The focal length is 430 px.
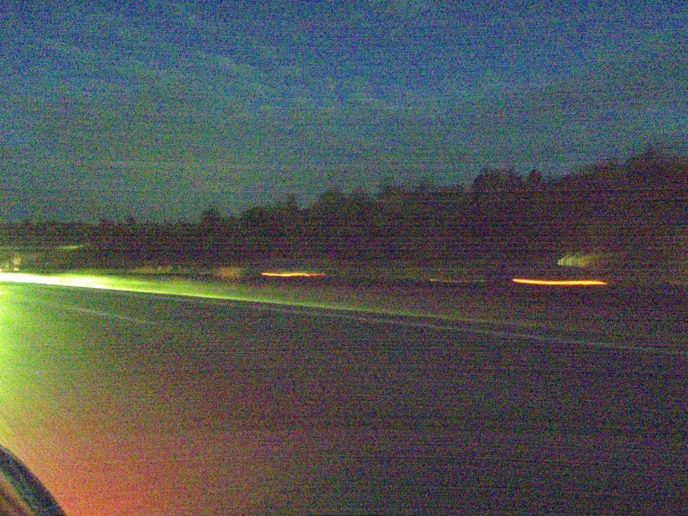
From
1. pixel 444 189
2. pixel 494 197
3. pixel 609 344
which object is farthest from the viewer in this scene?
pixel 444 189

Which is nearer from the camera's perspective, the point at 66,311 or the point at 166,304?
the point at 66,311

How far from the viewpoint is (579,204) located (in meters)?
33.8

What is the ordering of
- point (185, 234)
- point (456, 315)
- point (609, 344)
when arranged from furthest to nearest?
point (185, 234) → point (456, 315) → point (609, 344)

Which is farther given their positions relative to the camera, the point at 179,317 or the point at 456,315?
the point at 179,317

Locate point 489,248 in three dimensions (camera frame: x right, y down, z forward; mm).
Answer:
(12929, -826, 37764)

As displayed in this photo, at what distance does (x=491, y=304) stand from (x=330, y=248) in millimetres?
40461

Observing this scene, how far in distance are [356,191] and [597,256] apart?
45758mm

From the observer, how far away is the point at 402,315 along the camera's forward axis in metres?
11.4

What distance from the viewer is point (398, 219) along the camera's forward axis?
4395 cm

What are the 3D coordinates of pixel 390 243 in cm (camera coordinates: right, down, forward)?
(467, -146, 4304)

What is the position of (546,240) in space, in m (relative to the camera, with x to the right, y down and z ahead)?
(16.21, -1.36, 33.89)

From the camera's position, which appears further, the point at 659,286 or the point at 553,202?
the point at 553,202

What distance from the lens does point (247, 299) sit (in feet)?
53.0

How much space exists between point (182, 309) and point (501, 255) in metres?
29.0

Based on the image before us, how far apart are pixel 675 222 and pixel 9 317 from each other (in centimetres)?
3518

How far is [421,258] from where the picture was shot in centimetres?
3993

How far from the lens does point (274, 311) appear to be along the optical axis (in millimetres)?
13048

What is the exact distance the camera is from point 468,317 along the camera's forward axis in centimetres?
1004

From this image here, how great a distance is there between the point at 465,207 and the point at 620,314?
34.1m

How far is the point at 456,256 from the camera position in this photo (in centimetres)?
3873

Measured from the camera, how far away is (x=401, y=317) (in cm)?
1108

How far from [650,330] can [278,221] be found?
55321mm
